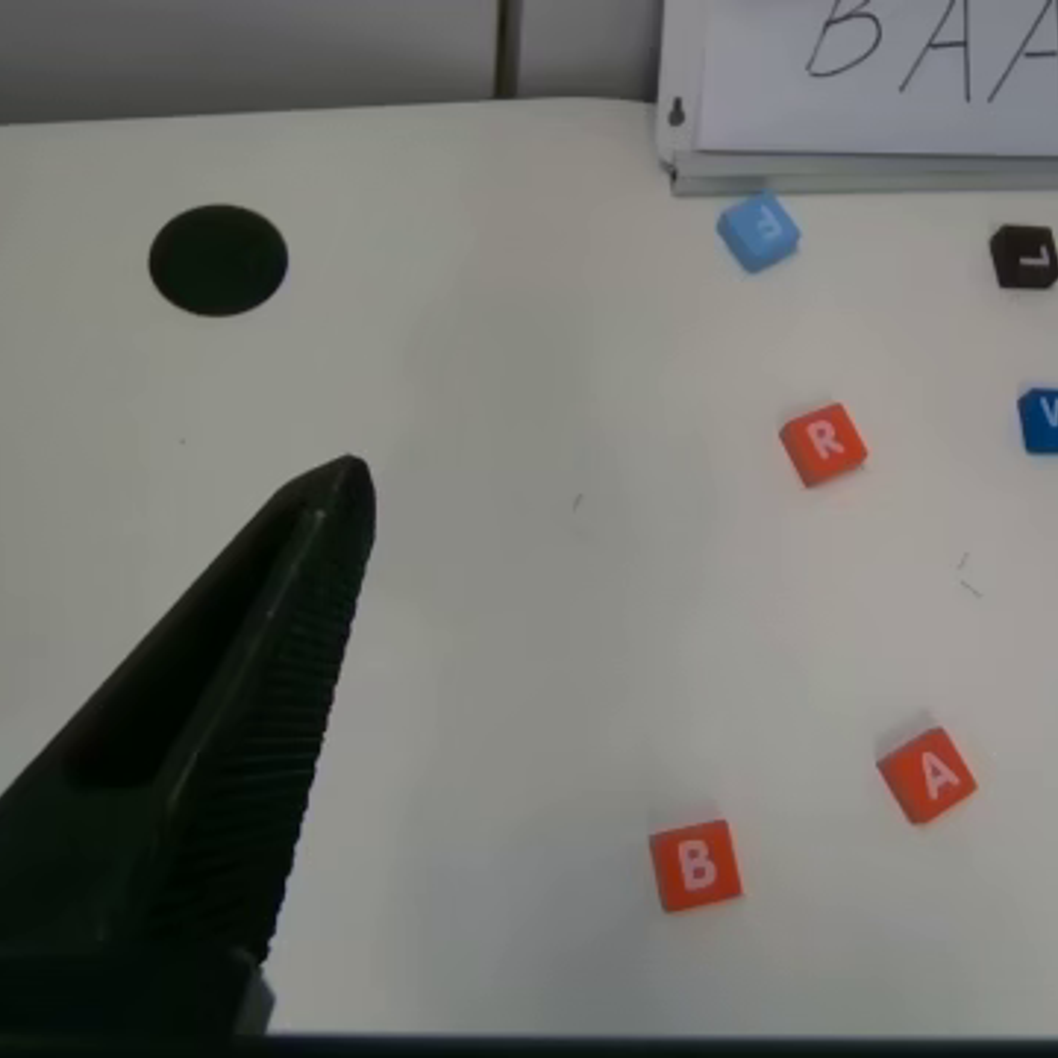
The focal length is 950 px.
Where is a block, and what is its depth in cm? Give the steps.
Pixel: (697, 868)
Edges: (686, 826), (703, 904)
Size in pixels = sqrt((703 - 686)^2 + (904 - 826)^2) = 80 px
Physical size ≈ 3.0 cm
Distance from the camera = focal length * physical size / size in pixels = 950 * 3.0 / 80 = 35.6 cm
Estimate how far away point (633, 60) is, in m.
0.491
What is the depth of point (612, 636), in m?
0.404
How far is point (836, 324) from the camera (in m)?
0.477
